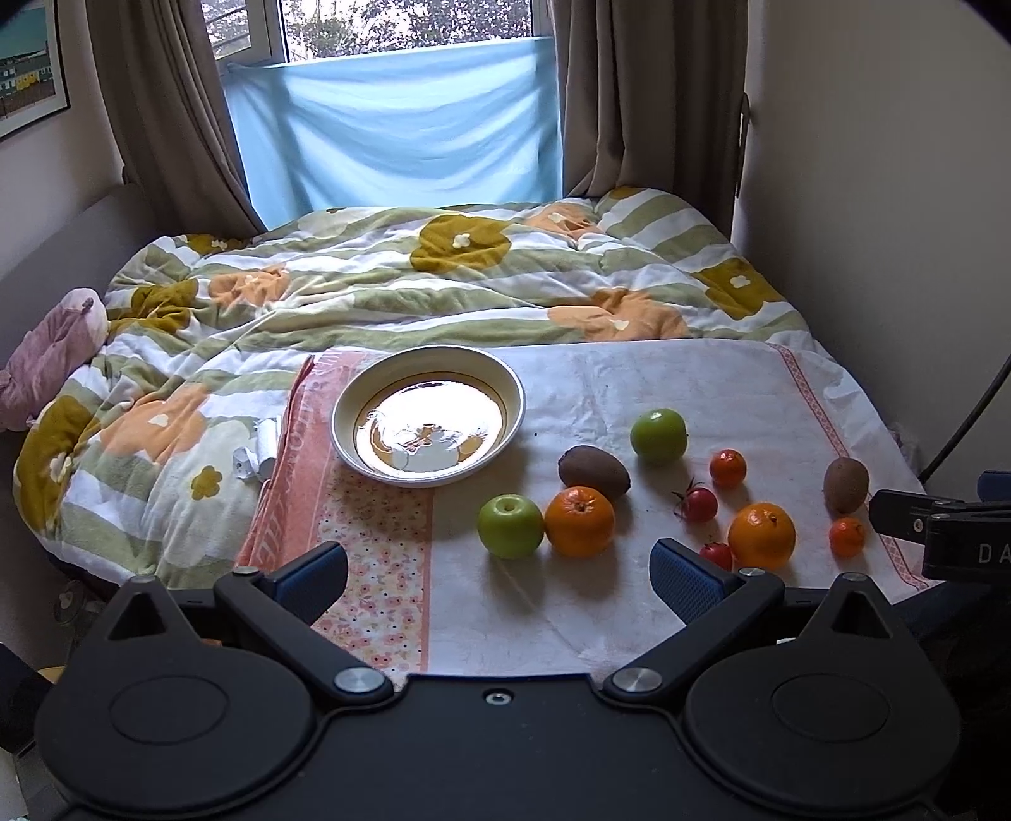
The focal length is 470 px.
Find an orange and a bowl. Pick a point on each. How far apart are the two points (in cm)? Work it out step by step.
Orange: at (581, 514), depth ≈ 36.4 cm
Bowl: at (429, 414), depth ≈ 50.1 cm
Difference across the image ≈ 16.2 cm
Depth difference = 50.1 - 36.4 = 13.7 cm
Total distance = √(difference across the image² + depth difference²) = √(16.2² + 13.7²) = 21.2 cm
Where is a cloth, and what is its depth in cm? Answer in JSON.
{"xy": [651, 75], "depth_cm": 101.6}
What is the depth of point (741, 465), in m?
0.406
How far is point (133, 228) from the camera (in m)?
1.117
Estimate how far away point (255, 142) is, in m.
1.291
